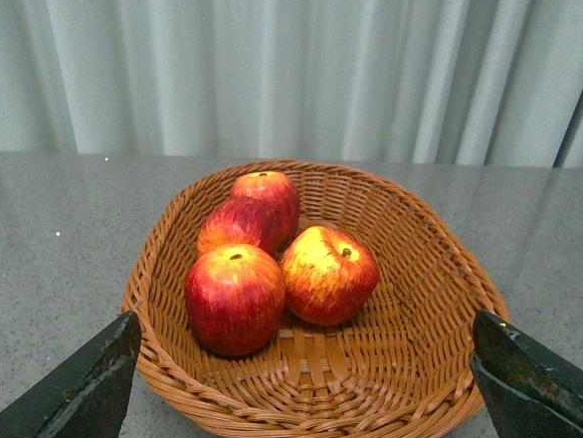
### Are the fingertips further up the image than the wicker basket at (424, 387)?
Yes.

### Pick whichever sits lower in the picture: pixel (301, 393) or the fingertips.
In the picture, pixel (301, 393) appears lower than the fingertips.

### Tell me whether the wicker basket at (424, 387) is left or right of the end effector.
It's right for the wicker basket at (424, 387).

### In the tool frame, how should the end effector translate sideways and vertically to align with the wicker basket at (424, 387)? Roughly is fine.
The gripper should go 0.09 m right and 0.13 m down.

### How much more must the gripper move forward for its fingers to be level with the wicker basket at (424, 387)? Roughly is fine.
About 0.08 m.

